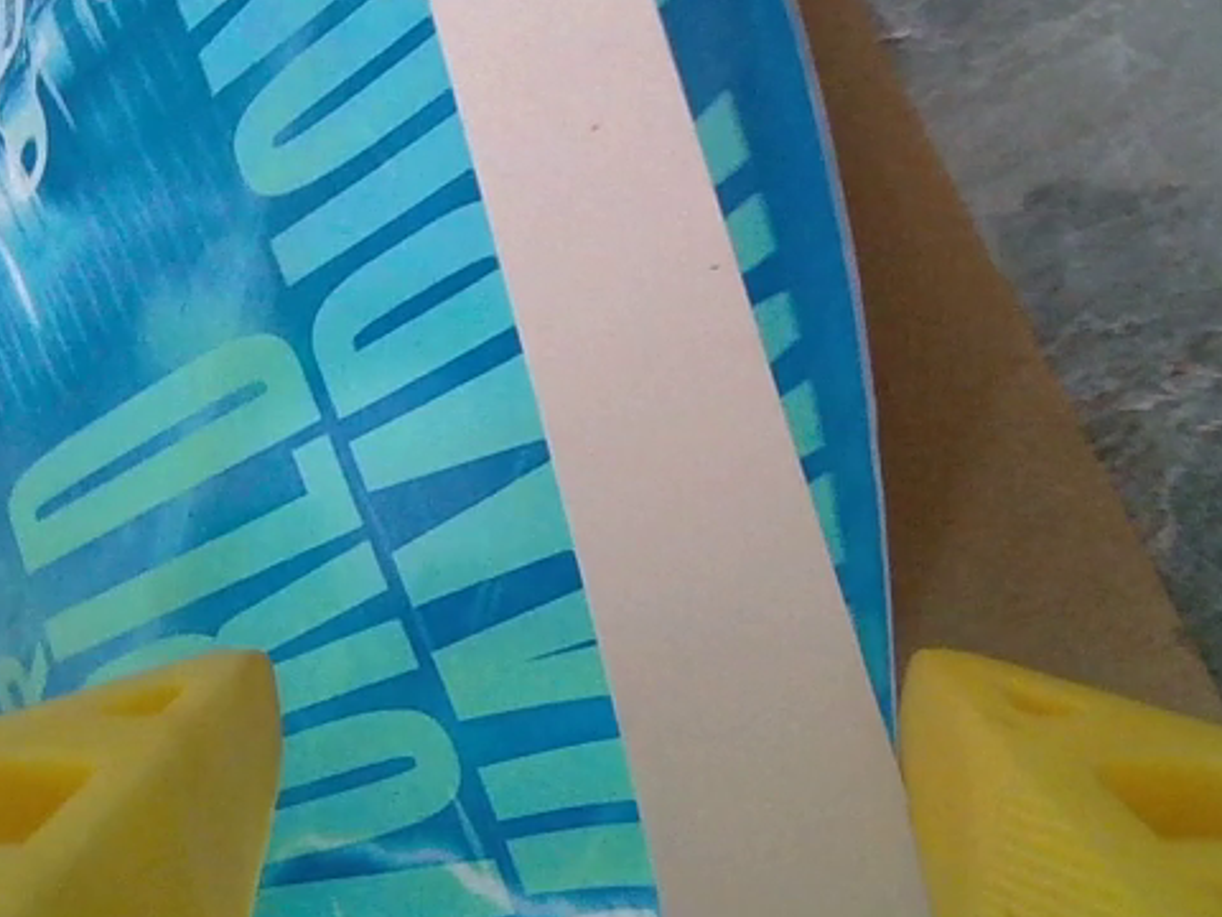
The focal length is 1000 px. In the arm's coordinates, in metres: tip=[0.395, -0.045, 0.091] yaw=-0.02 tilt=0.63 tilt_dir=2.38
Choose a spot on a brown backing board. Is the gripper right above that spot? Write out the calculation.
Brown backing board: pixel (983, 462)
Where the gripper would land: (804, 532)
Error right in the image: about 0.026 m
Error up in the image: about 0.014 m
Image right, in the arm's axes = (cos(yaw), sin(yaw)) = (cos(-0.02), sin(-0.02)) = (1.000, -0.020)
Image up, in the arm's axes = (-sin(yaw), cos(yaw)) = (0.020, 1.000)
Move = error right * image right + error up * image up = 0.026 * (1.000, -0.020) + 0.014 * (0.020, 1.000) = (0.026, 0.013) m
New position = tip + move = (0.395, -0.045) + (0.026, 0.013) = (0.421, -0.032) m
Length of the move = sqrt(0.026^2 + 0.013^2) = 0.029 m
Lined up (within 0.02 m)? 0.029 >= 0.02, so no
